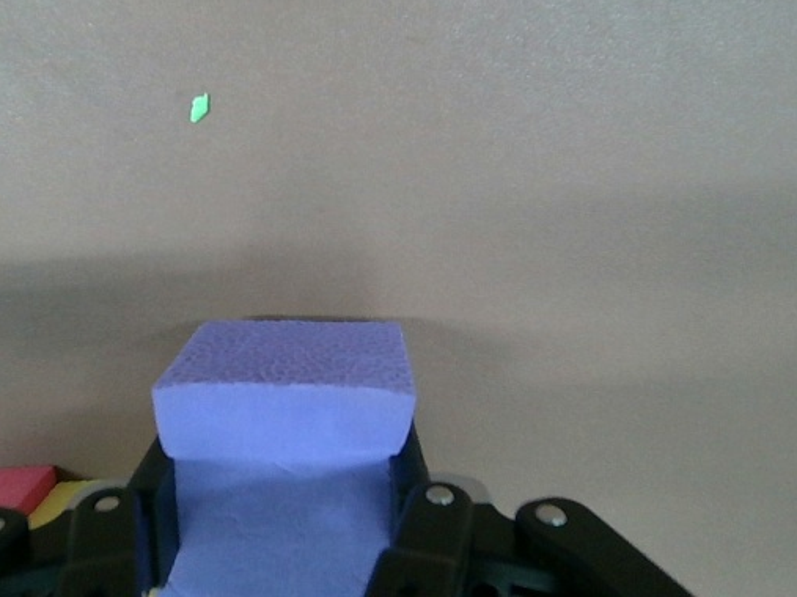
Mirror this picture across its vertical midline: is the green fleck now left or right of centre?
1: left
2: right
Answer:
2
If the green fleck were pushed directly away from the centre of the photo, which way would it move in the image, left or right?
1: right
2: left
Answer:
2
